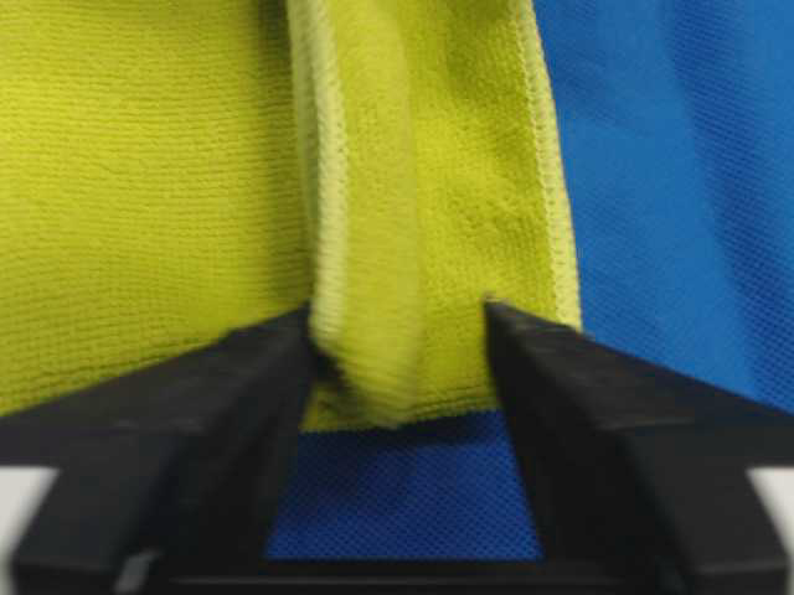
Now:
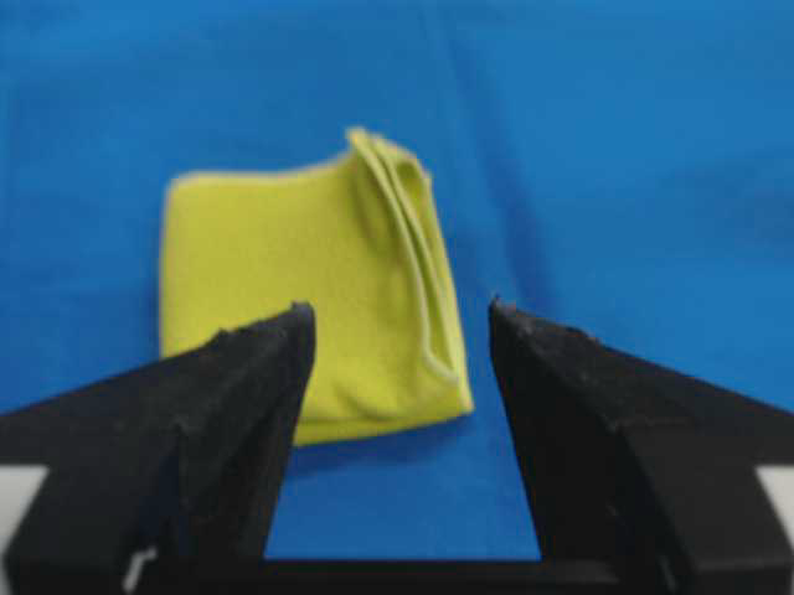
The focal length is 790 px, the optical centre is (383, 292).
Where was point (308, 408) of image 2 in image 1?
hidden
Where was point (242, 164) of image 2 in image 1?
out of view
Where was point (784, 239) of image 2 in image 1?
out of view
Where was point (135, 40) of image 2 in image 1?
out of view
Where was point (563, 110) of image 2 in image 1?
out of view
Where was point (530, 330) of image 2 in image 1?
on the gripper
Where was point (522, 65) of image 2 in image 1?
out of view
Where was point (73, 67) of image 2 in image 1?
out of view
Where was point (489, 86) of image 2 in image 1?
out of view
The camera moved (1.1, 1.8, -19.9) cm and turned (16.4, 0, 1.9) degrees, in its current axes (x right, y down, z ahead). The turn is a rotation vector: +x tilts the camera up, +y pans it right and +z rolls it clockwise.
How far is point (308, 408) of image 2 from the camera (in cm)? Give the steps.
Same point in image 1: hidden, so can't triangulate
Estimated depth ≈ 34.8 cm
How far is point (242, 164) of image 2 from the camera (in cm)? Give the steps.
Same point in image 1: out of view, so can't triangulate
Estimated depth ≈ 45.3 cm
